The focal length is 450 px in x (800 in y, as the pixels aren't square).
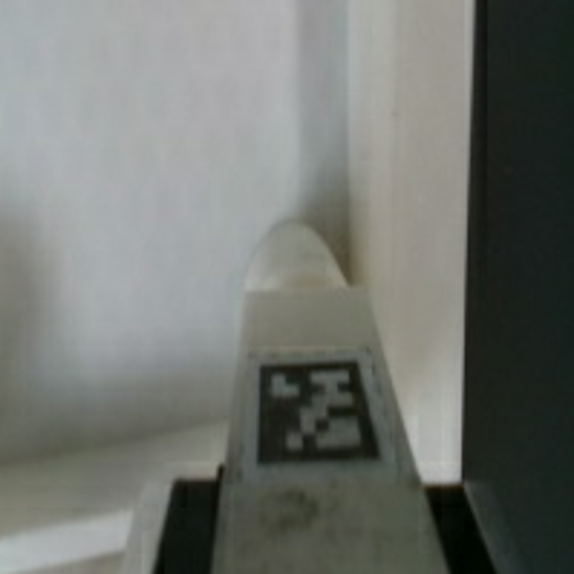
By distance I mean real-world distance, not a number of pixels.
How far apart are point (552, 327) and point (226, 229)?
0.385ft

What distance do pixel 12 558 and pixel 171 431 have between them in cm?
4.6

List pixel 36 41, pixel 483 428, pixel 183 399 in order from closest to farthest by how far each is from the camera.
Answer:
pixel 36 41 → pixel 183 399 → pixel 483 428

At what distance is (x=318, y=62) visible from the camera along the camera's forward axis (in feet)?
0.45

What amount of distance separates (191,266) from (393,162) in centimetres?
6.3

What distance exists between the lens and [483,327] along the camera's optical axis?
6.31 inches

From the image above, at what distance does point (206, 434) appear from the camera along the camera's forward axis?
144 millimetres

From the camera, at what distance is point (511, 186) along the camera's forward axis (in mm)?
153

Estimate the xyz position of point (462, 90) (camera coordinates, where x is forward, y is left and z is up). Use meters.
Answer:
(0.118, -0.045, 0.029)

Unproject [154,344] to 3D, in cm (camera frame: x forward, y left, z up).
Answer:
(14.3, 4.2, -1.0)

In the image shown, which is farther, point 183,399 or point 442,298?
point 183,399

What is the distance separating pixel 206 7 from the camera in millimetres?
130

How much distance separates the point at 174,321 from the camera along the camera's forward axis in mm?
143

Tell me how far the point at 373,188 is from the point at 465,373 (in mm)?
67

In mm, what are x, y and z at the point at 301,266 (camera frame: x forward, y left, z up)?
(121, -4, 3)

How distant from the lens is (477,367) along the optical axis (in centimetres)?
16.3

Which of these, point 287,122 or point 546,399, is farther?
point 546,399

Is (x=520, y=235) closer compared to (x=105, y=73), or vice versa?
(x=105, y=73)

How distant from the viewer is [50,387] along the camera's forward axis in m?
0.14

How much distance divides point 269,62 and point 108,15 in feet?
0.15

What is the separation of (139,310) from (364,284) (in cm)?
6.9

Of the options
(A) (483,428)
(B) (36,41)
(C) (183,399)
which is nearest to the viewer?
(B) (36,41)

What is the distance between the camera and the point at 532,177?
0.505 ft
